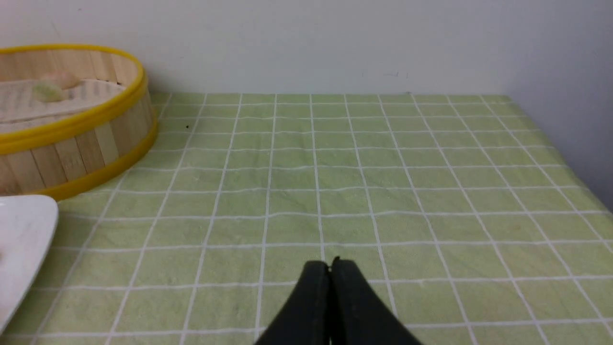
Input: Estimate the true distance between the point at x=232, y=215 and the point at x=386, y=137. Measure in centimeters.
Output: 21.3 centimeters
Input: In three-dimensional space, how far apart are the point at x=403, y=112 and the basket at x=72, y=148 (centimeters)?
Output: The distance is about 37.7 centimeters.
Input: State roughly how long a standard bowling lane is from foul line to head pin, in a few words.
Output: About 18 metres (60 feet).
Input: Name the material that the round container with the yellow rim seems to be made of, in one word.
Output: Wicker
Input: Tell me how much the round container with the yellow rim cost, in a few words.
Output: Can't tell from the photo.
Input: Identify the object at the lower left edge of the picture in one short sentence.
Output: It appears to be a white plate, partly cut off by the edge.
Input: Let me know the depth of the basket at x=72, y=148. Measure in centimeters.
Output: That's 38.1 centimeters.
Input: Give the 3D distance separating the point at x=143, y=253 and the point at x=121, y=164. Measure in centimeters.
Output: About 12.9 centimeters apart.
